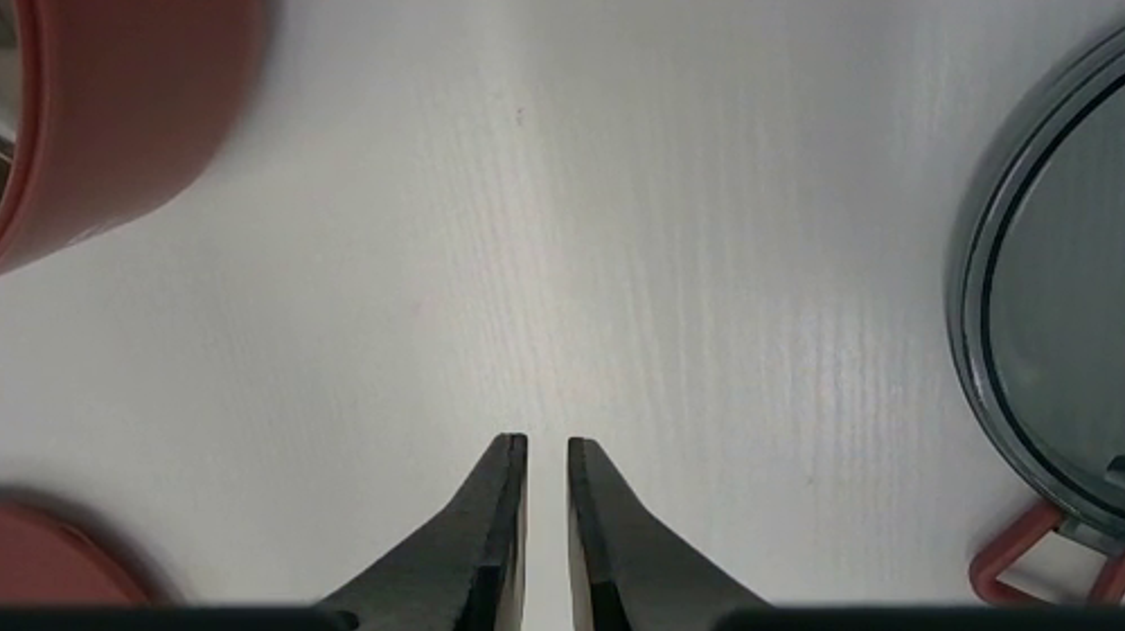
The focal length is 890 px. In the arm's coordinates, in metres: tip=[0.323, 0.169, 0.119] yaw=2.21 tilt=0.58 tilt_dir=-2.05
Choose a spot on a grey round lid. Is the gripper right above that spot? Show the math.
Grey round lid: at (1110, 280)
Spot straight below the gripper: (656, 277)
Error right in the picture ~ 0.111 m
Error up in the picture ~ 0.008 m
Picture right, in the arm's axes = (cos(yaw), sin(yaw)) = (cos(2.21), sin(2.21)) = (-0.597, 0.803)
Picture up, in the arm's axes = (-sin(yaw), cos(yaw)) = (-0.803, -0.597)
Move = error right * picture right + error up * picture up = 0.111 * (-0.597, 0.803) + 0.008 * (-0.803, -0.597) = (-0.073, 0.084) m
New position = tip + move = (0.323, 0.169) + (-0.073, 0.084) = (0.250, 0.253) m
Distance to move = sqrt((-0.073)**2 + 0.084**2) = 0.111 m
Lined up (within 0.02 m)? 0.111 >= 0.02, so no
